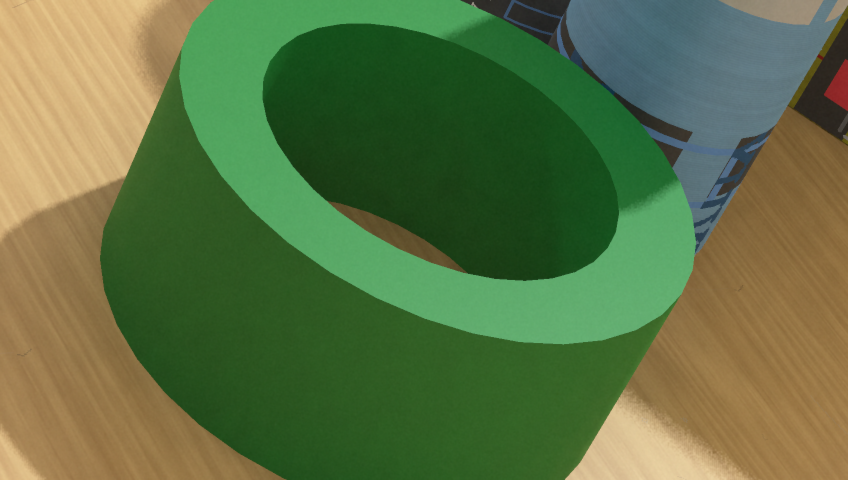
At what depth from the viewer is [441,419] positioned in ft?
1.760

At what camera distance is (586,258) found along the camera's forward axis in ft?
1.911

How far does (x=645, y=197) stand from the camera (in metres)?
0.579

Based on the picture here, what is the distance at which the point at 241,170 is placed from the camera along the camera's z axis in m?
0.533

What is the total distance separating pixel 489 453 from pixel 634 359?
1.38 inches

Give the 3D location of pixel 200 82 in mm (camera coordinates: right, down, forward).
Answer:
(-43, -30, 549)

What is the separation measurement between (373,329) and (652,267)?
67 mm

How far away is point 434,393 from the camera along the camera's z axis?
0.532m

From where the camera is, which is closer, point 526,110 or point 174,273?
point 174,273

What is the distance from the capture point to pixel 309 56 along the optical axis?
58.4 cm

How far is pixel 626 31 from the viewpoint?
2.000ft

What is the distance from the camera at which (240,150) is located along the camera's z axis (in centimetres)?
53.7

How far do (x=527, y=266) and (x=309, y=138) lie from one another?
0.053 metres

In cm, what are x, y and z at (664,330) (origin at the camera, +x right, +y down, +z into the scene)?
(5.3, 2.0, 63.3)

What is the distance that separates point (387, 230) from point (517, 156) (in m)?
0.036

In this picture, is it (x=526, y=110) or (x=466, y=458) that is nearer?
(x=466, y=458)

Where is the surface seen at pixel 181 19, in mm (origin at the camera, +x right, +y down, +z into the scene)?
(-55, -50, 650)

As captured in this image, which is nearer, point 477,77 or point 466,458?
point 466,458

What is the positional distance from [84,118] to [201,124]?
0.248 ft

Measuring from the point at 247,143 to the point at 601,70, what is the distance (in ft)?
0.349

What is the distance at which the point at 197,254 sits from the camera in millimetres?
538
